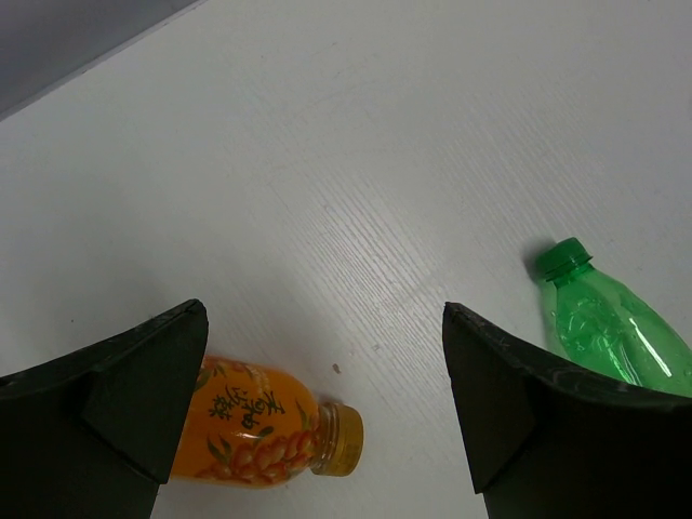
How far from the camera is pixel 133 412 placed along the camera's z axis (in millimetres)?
97

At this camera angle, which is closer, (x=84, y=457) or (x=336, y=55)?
(x=84, y=457)

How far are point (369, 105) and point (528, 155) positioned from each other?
12.0cm

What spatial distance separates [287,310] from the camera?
27.4cm

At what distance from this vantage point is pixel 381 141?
29.1 centimetres

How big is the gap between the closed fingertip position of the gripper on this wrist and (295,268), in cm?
13.0

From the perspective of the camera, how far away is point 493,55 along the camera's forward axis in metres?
0.307

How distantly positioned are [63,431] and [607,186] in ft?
1.154

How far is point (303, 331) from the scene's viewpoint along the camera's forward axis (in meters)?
0.274

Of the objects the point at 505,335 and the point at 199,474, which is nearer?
the point at 505,335

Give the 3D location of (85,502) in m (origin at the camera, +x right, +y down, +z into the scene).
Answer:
(-0.049, 0.046, 0.082)

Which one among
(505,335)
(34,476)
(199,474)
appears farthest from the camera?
(199,474)

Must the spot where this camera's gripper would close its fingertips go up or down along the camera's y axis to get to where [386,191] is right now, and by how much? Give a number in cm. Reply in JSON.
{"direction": "up", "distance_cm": 6.5}

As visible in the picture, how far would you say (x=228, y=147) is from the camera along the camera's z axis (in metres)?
0.278

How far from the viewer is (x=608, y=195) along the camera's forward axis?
1.013ft

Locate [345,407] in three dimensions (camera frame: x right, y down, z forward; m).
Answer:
(0.005, 0.085, 0.252)

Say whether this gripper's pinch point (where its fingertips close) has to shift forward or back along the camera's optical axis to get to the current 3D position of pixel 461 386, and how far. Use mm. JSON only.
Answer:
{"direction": "back", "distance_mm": 23}

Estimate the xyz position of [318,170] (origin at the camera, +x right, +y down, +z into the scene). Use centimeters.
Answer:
(-1.3, -6.2, 28.4)

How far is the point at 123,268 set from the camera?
26.4cm

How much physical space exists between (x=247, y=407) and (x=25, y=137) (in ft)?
0.725

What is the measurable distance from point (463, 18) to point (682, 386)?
0.279 metres

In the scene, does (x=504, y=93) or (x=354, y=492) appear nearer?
(x=354, y=492)

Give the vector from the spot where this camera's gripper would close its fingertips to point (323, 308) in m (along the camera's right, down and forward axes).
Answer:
(-0.004, 0.013, 0.128)

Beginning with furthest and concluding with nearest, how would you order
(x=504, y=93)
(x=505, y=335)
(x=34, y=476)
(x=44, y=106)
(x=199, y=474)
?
(x=504, y=93), (x=44, y=106), (x=199, y=474), (x=505, y=335), (x=34, y=476)

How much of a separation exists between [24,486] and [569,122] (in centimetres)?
35.6

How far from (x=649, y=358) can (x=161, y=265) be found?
0.301 metres

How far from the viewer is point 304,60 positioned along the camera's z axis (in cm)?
28.9
